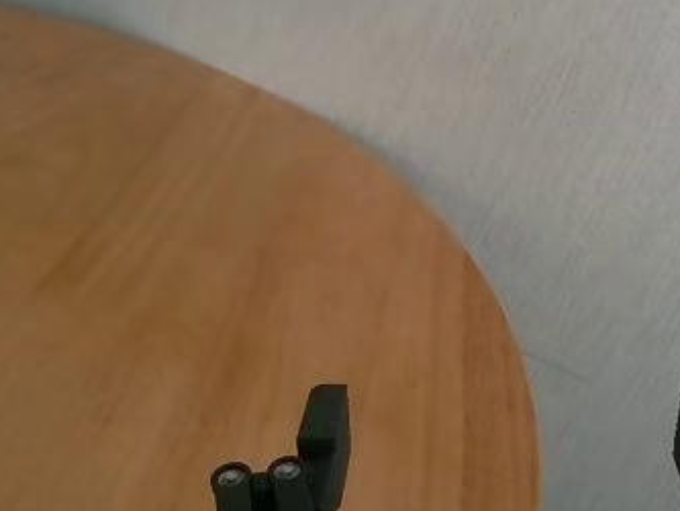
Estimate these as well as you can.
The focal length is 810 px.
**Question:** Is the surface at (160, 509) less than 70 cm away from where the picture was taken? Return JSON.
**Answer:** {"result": true}

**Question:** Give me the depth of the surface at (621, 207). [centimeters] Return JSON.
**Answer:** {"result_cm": 53.6}

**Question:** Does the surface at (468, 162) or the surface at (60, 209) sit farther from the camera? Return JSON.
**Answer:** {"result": "surface at (468, 162)"}

